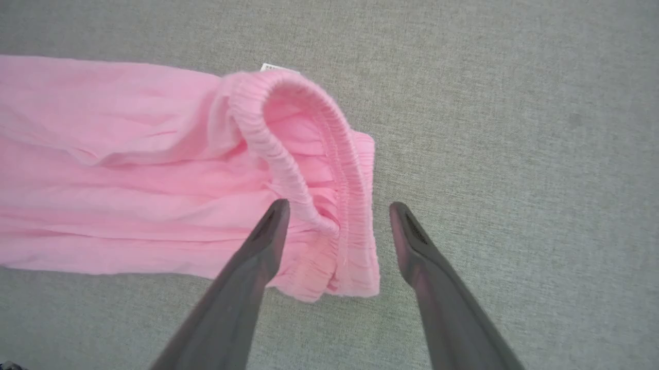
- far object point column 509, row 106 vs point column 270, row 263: point column 509, row 106
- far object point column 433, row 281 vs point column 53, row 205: point column 53, row 205
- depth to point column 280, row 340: 144 mm
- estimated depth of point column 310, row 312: 144 mm
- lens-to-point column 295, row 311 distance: 145 mm
